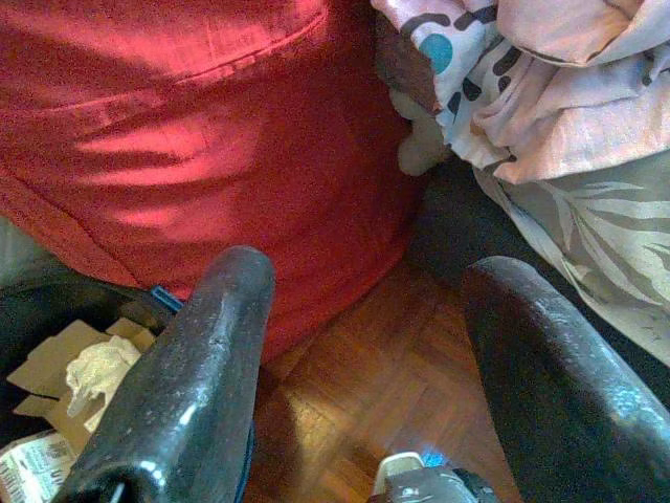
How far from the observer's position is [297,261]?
1.562 ft

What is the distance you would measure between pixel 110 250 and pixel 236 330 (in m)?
0.294

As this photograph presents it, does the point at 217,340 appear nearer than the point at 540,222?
Yes

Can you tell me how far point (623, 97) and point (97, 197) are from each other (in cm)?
34.5

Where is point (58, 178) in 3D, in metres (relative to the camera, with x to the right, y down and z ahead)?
(-0.160, -0.041, 0.243)

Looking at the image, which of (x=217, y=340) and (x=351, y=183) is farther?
(x=351, y=183)

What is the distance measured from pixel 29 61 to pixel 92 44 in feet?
0.087

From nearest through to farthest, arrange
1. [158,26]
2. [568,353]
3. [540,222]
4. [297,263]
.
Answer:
[568,353] → [158,26] → [540,222] → [297,263]

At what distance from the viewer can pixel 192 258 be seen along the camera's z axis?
0.363 m

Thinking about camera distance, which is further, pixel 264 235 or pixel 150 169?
pixel 264 235

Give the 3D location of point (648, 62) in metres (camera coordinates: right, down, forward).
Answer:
(0.198, -0.118, 0.261)

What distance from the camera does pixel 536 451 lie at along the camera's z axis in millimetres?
69

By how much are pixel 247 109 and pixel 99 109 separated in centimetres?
10.5

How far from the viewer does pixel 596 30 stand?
0.236 meters

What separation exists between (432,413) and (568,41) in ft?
1.596

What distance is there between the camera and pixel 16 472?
16.69 inches

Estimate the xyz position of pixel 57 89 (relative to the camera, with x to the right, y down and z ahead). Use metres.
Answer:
(-0.131, -0.076, 0.199)

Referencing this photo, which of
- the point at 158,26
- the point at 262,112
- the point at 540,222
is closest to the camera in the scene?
the point at 158,26

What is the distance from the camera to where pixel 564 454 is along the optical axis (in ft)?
0.204

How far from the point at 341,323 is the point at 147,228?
0.384m

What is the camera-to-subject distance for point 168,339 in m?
0.065

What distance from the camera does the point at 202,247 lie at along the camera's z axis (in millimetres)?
360

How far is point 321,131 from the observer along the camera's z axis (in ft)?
1.275
